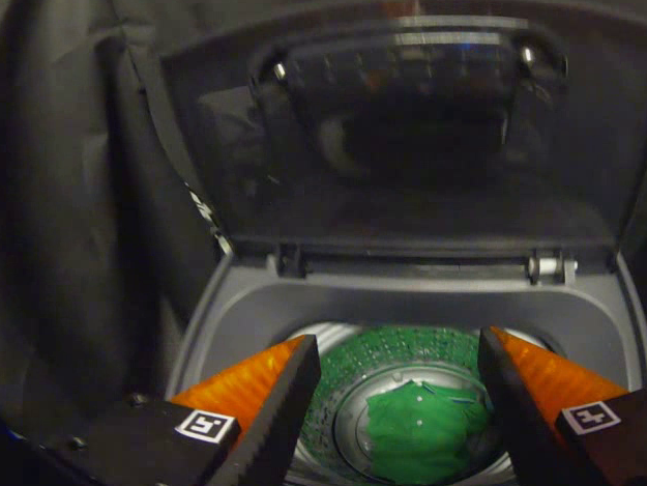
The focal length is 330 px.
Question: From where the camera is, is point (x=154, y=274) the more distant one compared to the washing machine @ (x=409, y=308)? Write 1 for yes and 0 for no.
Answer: 1

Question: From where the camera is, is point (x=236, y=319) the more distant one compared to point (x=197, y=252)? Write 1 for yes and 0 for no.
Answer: 0

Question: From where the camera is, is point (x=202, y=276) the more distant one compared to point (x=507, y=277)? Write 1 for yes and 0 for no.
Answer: 1

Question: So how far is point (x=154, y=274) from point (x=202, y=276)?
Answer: 16.4 centimetres

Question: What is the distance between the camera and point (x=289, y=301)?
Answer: 37.4 centimetres

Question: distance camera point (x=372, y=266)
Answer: 34.7 centimetres

